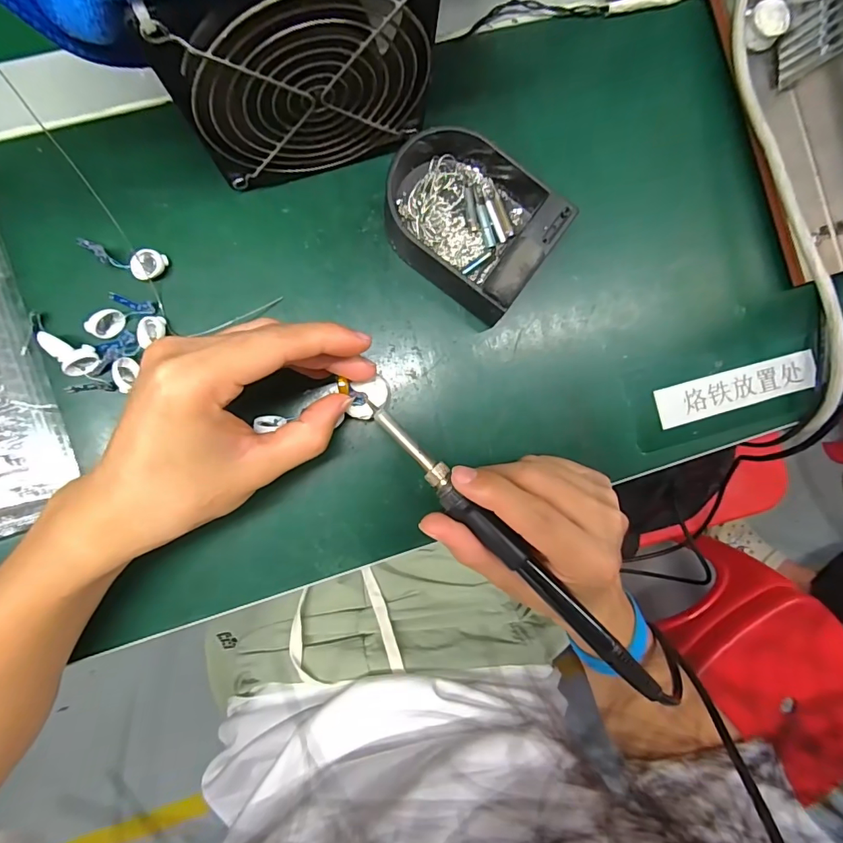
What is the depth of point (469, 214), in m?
0.25
